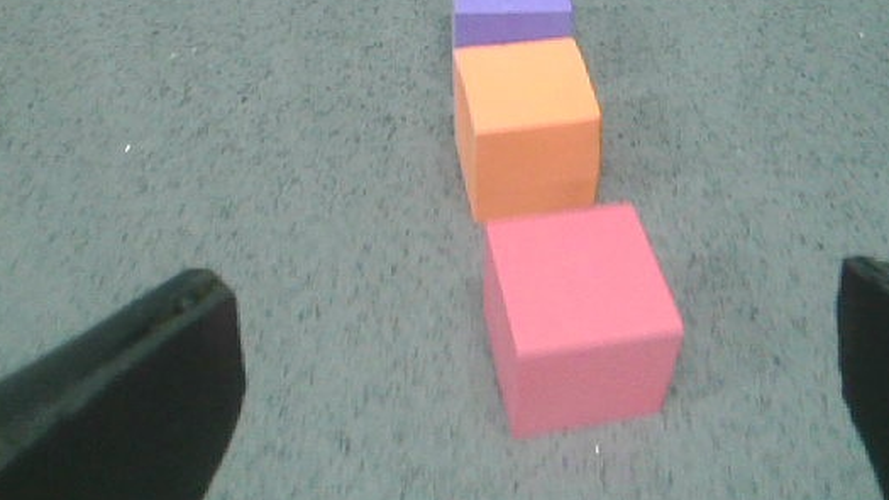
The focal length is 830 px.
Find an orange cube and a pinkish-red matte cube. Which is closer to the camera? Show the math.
Orange cube: at (529, 117), depth ≈ 36.0 cm
Pinkish-red matte cube: at (581, 312), depth ≈ 29.0 cm
Compare the depths: 29.0 < 36.0
Closer to the camera: pinkish-red matte cube
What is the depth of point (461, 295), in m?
0.364
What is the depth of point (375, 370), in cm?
33.5
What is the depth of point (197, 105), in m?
0.443
